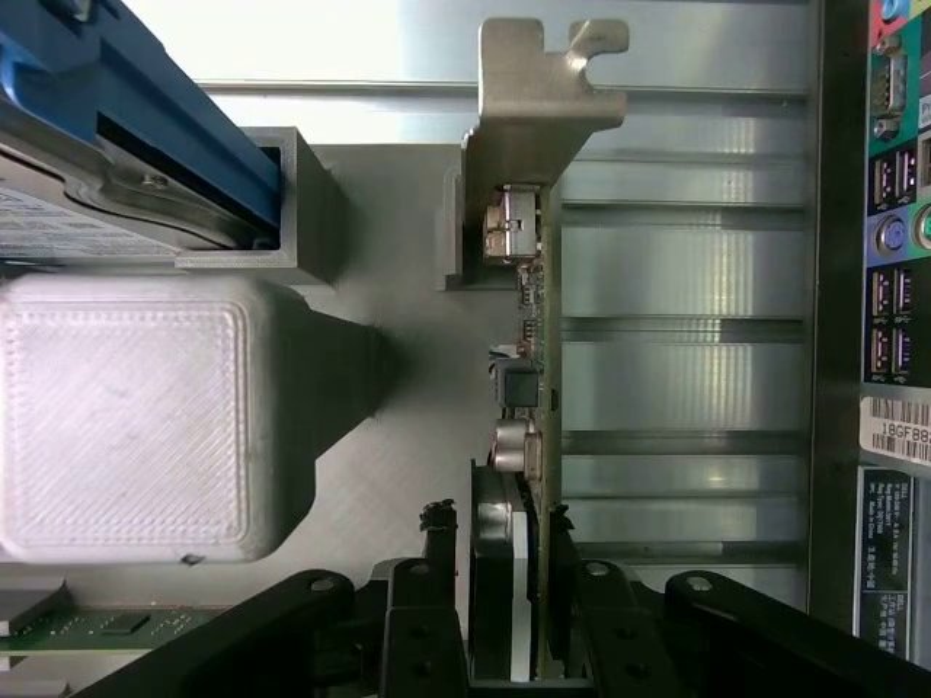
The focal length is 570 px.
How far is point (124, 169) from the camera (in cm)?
9.3
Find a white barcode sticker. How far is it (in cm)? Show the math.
Position in the image: (893, 425)
Endpoints: (893, 457), (899, 400)
Size in pixels = sqrt((899 - 893)^2 + (457 - 400)^2) = 57 px
True size ≈ 1.7 cm
Depth = focal length * true size / size in pixels = 570 * 1.7 / 57 = 17.0 cm
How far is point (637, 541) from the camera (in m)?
0.201
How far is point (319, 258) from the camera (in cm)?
17.4
